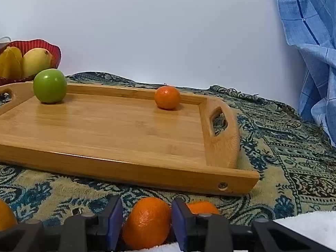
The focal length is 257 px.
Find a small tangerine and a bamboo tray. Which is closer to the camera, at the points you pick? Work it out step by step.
Small tangerine: pixel (167, 96), depth ≈ 39.2 cm
Bamboo tray: pixel (98, 142), depth ≈ 28.7 cm
Depths: 28.7 < 39.2
Answer: bamboo tray
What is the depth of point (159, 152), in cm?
27.3
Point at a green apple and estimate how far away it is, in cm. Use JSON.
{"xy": [49, 85], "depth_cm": 38.5}
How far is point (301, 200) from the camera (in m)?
0.218
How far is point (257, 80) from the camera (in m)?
0.758
